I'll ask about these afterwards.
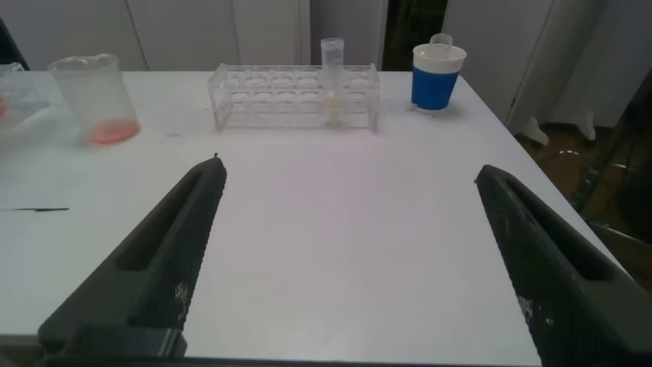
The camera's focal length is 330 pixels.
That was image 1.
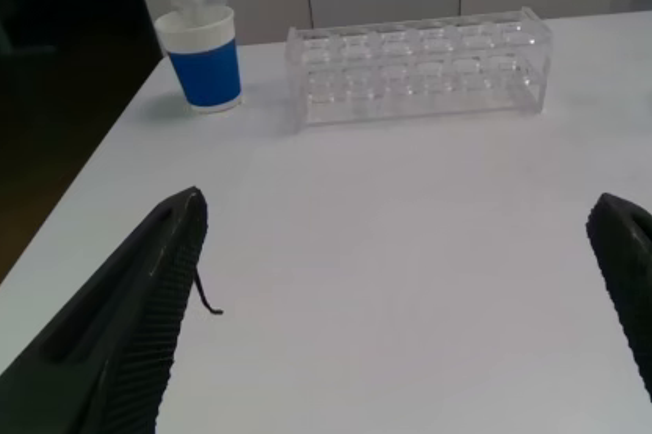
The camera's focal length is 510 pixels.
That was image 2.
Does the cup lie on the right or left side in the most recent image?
Left
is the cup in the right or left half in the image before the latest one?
Right
